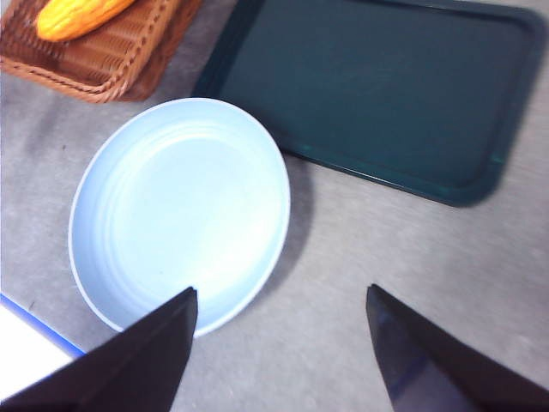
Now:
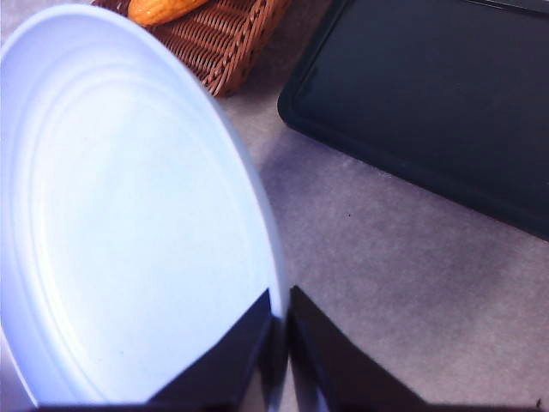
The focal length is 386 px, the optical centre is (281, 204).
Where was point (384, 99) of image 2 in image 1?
[286, 91]
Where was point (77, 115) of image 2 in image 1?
out of view
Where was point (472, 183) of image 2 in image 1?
[366, 157]
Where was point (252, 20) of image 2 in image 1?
[153, 23]
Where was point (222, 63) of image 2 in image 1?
[125, 65]
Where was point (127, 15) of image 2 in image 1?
[37, 30]
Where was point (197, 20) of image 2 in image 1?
[109, 32]
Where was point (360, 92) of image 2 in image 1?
[265, 86]
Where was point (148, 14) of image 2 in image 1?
[58, 28]
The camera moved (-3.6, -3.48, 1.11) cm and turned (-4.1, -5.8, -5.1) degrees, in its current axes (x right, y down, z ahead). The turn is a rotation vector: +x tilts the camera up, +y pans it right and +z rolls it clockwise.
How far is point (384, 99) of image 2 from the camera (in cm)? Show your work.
Match in image 1: (286, 91)
Lens distortion: small
Without the rotation = (286, 91) rotated by (4.1, 5.8, 5.1) degrees = (337, 62)
Parallax in x = 337 - 384 = -47 px
Pixels from centre = 337 - 281 = 56 px
Depth = (focal length * move right - pixels from centre * move ahead) / parallax = (386 * (-3.6) - 56 * 1.11) / (-47) = (-1389.6 - 62.16) / (-47) = -1451.76 / (-47) = 30.9 cm
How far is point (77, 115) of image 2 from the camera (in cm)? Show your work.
Match in image 1: out of view, so can't triangulate
Estimated depth: about 17.3 cm
